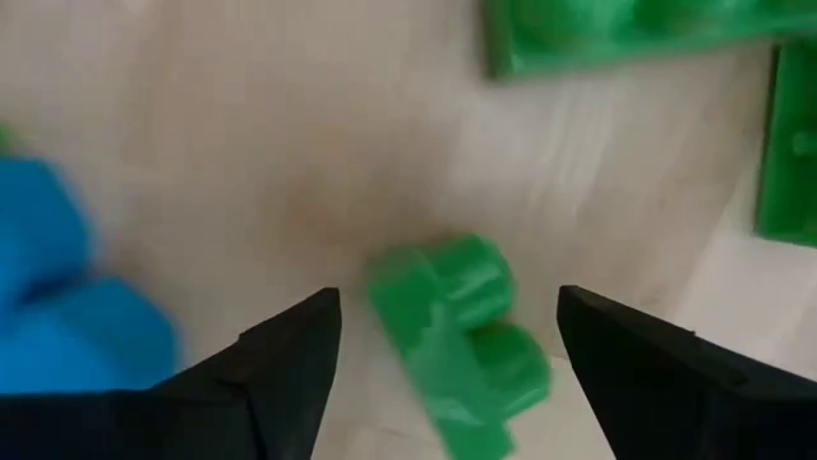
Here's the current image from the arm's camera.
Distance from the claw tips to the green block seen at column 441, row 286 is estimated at 6 mm.
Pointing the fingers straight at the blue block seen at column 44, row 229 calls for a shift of 116 mm left and 15 mm up.
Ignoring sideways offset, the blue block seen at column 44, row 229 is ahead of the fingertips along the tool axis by 13 mm.
